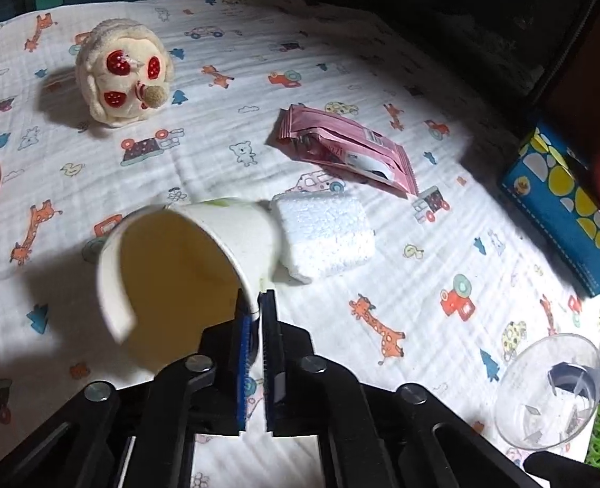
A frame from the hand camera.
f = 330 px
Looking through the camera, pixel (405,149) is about 32.1 centimetres away.
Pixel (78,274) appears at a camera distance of 16.3 centimetres.
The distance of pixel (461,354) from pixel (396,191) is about 15.0 centimetres.
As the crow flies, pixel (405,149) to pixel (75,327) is 32.9 centimetres.
